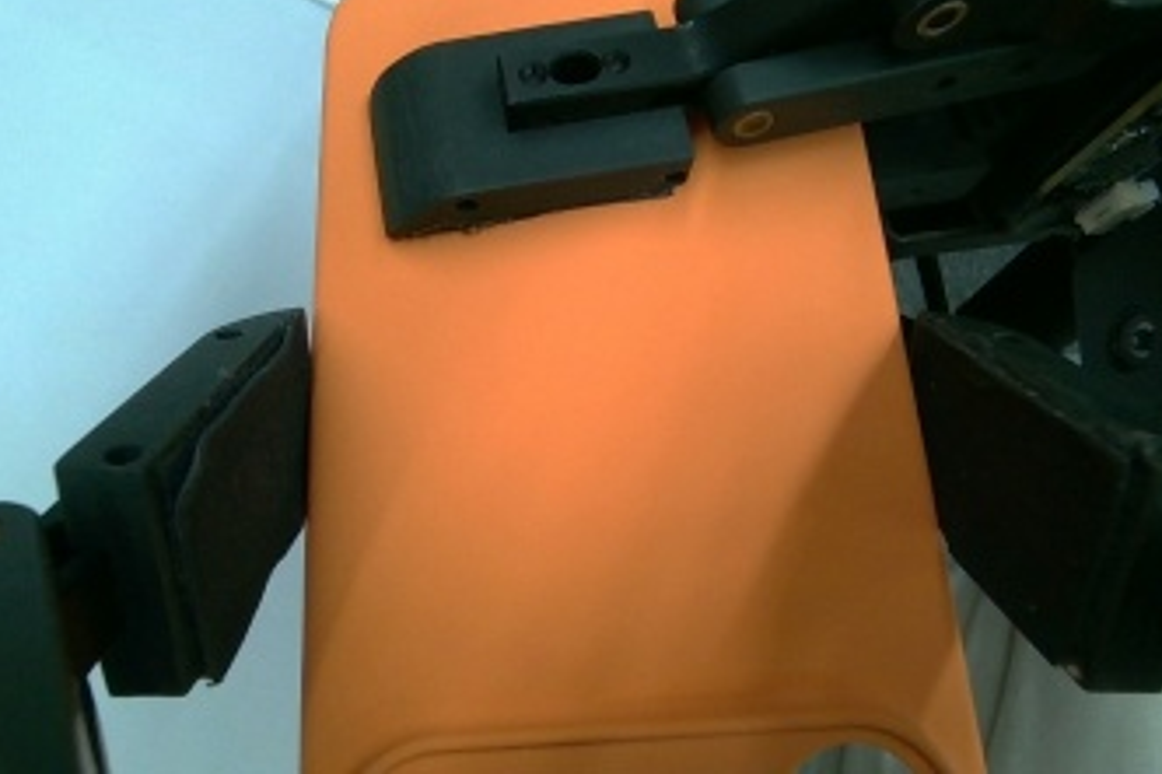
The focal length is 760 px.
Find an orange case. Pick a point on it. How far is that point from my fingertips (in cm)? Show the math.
Where the fingertips would meet: pixel (624, 404), depth ≈ 11.4 cm
Orange case: pixel (628, 572), depth ≈ 8.3 cm
Forward = object depth - fingertip depth = 8.3 - 11.4 = -3.1 cm
Right of the fingertips ≈ -0.2 cm
Down from the fingertips ≈ 1.6 cm
Straight-line distance = √(forward² + right² + down²) = √((-3.1)² + (-0.2)² + 1.6²) = 3.5 cm
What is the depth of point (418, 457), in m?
0.085
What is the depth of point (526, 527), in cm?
8.3
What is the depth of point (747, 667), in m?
0.079
